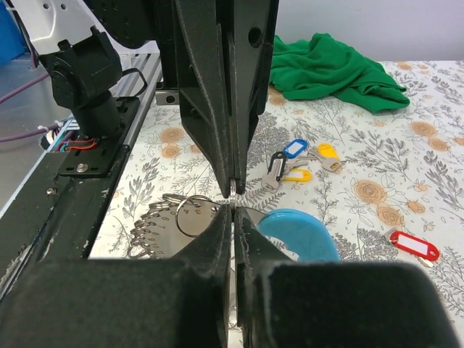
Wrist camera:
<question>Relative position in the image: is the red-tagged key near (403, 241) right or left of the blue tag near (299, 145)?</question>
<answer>right</answer>
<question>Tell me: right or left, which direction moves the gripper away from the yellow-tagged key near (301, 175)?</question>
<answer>left</answer>
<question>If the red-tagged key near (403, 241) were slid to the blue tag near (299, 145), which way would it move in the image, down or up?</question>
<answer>up</answer>
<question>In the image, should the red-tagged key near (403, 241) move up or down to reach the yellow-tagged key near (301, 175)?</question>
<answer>up</answer>
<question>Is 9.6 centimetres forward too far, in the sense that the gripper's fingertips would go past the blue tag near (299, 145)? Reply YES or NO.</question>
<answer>NO</answer>
